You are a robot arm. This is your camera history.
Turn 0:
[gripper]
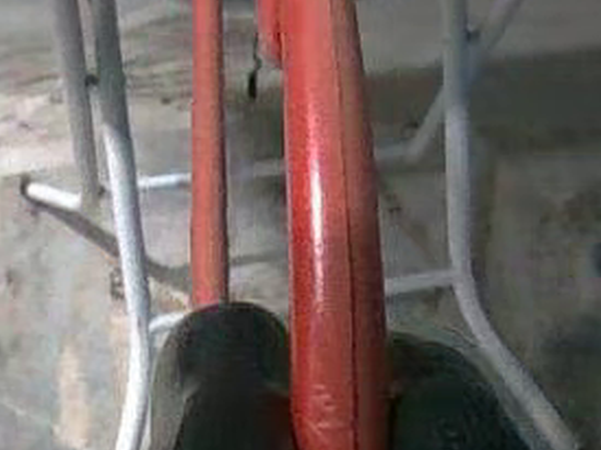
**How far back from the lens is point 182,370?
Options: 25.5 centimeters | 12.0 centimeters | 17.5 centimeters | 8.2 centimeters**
8.2 centimeters

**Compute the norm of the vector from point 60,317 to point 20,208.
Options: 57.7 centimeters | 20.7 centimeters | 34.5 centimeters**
20.7 centimeters

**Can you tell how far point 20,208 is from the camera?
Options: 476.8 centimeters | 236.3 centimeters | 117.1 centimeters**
117.1 centimeters

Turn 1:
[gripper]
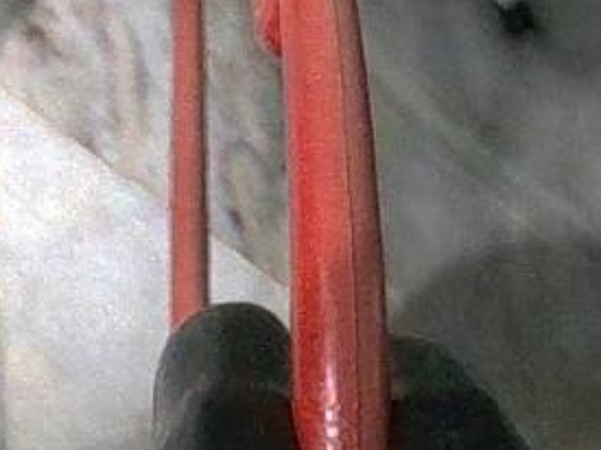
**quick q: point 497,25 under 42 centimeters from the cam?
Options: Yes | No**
No

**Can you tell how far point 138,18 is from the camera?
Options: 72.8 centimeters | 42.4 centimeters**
72.8 centimeters

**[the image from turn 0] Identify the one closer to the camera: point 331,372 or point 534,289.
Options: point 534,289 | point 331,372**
point 331,372

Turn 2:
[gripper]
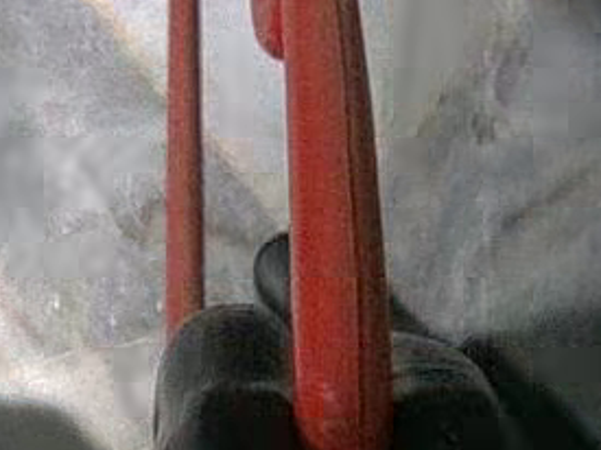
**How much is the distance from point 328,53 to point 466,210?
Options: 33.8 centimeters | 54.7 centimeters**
54.7 centimeters

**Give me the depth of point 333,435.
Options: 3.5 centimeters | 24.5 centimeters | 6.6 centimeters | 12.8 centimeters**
6.6 centimeters

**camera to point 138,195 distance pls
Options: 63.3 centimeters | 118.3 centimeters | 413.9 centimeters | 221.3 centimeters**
63.3 centimeters

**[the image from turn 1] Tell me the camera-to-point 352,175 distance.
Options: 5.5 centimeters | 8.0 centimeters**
8.0 centimeters

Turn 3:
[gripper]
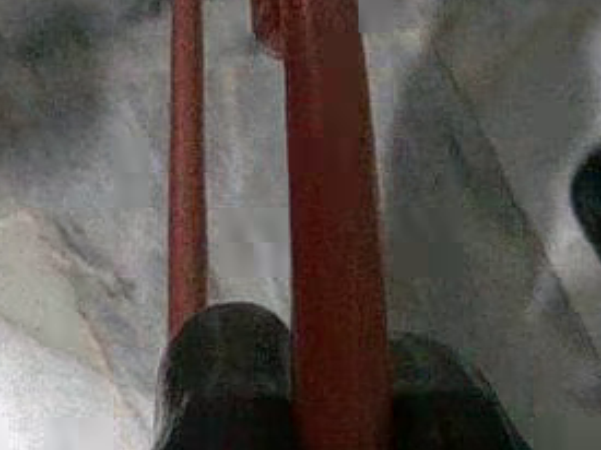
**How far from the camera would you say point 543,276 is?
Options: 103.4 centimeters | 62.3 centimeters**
62.3 centimeters

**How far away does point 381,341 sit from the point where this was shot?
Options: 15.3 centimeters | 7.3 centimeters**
7.3 centimeters

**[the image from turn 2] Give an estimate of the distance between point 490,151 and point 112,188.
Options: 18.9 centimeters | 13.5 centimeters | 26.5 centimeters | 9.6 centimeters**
26.5 centimeters

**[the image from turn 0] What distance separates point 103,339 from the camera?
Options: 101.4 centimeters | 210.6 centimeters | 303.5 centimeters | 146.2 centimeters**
101.4 centimeters

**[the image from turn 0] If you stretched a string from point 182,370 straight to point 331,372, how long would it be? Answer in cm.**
1.8 centimeters

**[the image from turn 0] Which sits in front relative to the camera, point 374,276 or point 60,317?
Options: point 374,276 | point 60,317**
point 374,276

